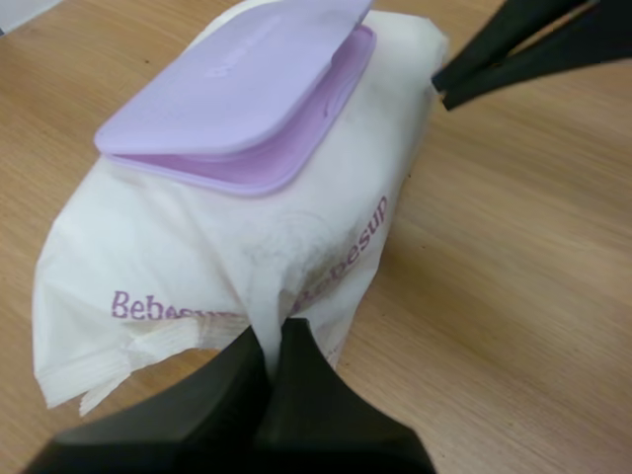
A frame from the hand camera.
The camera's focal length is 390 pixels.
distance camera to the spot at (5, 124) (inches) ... 10.1
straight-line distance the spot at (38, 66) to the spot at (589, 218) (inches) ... 15.2
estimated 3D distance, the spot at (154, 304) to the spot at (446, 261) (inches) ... 5.7
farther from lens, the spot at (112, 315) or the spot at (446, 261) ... spot at (446, 261)
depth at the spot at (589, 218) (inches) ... 8.5
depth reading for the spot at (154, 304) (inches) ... 5.1
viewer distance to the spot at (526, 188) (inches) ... 8.9
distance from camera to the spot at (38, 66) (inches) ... 11.1
